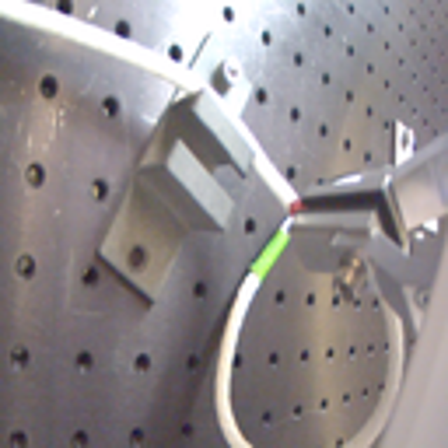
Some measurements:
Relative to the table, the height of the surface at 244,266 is 0.0 centimetres.
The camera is 13.1 centimetres above the table.
